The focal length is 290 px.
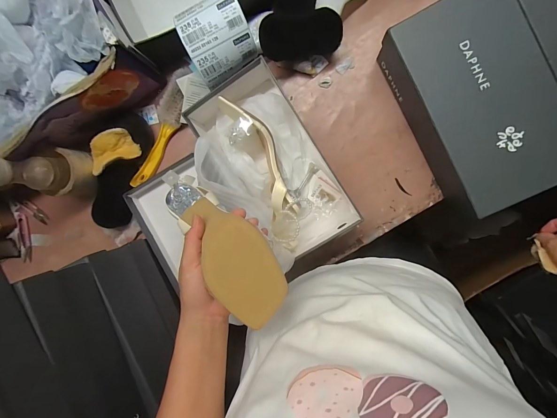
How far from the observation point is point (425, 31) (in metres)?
0.40

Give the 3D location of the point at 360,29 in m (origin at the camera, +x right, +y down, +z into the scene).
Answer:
(0.143, -0.310, 0.508)

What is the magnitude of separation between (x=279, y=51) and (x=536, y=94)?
0.38m

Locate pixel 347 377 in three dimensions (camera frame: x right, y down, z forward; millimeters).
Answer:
(54, 132, 229)

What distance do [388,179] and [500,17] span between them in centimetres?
26.2

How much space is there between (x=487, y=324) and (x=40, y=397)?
1128 millimetres

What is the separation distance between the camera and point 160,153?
1.894ft

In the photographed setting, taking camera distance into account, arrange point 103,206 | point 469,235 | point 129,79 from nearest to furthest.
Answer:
point 129,79 < point 103,206 < point 469,235

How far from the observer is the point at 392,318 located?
0.952 feet

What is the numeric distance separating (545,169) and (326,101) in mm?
335

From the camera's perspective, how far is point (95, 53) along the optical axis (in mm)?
448

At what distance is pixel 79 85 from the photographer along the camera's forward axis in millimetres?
439

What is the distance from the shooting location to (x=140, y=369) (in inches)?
16.29

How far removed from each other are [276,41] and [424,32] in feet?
0.73

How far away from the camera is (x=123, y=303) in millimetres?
431

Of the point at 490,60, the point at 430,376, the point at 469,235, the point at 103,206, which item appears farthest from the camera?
the point at 469,235

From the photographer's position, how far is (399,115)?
1.661ft

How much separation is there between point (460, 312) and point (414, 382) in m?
0.22

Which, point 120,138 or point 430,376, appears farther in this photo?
point 120,138

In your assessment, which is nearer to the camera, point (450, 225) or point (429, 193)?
point (429, 193)

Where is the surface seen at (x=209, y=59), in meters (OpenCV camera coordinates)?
(-0.110, -0.239, 0.469)

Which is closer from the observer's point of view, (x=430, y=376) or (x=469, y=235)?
(x=430, y=376)

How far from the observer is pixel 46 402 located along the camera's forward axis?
293mm
